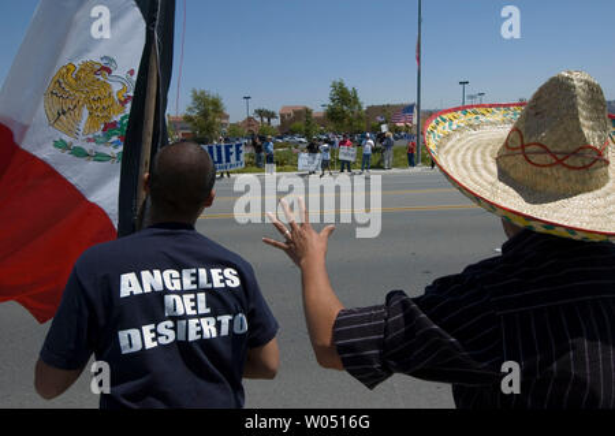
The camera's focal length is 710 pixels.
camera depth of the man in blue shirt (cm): 192
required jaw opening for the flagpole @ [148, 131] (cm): 3
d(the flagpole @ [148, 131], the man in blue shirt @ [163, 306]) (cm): 74
